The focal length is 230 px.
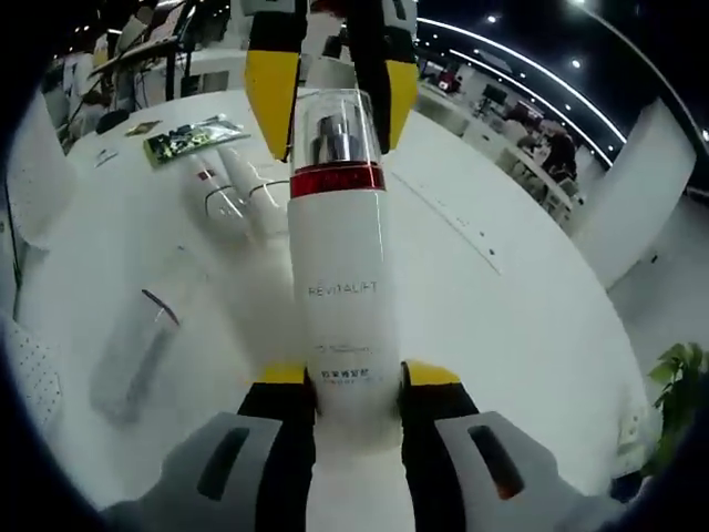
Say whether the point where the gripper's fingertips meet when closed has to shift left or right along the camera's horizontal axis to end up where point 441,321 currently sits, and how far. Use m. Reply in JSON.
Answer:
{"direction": "right", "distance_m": 0.059}

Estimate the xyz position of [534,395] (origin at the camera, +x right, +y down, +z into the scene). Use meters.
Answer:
(0.182, 0.139, 0.161)

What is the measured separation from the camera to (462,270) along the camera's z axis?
239mm

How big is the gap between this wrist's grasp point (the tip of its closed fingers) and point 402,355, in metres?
0.039

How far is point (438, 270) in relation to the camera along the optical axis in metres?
0.225

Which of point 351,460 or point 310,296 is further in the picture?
point 351,460

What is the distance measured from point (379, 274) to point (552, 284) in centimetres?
40.4

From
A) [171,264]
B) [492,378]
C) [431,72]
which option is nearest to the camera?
[171,264]

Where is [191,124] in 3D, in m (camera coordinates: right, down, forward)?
(-0.288, -0.234, 0.273)

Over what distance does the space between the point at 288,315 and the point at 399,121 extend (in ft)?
0.446

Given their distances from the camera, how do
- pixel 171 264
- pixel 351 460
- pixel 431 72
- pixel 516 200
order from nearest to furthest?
pixel 351 460 → pixel 171 264 → pixel 516 200 → pixel 431 72

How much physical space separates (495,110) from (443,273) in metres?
5.080

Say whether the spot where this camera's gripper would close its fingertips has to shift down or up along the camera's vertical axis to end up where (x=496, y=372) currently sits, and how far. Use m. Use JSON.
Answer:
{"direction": "down", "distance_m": 0.046}

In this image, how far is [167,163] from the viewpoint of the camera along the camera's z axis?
20.4cm

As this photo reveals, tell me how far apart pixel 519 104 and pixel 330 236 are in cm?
517.5

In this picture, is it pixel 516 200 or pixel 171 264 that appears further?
pixel 516 200

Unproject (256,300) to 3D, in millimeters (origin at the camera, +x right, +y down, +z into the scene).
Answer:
(-71, 28, 150)

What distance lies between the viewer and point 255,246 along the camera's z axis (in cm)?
17.7

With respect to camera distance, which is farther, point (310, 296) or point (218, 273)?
point (218, 273)

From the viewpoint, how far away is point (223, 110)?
0.341 metres

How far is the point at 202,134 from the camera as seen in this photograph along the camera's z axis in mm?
257

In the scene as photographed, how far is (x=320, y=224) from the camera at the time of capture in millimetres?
77

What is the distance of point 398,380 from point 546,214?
823mm

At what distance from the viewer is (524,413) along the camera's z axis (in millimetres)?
145

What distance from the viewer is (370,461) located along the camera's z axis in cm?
10.3

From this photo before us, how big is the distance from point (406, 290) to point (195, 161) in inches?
11.35

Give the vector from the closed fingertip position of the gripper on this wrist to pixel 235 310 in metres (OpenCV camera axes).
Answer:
(-0.094, -0.022, 0.012)
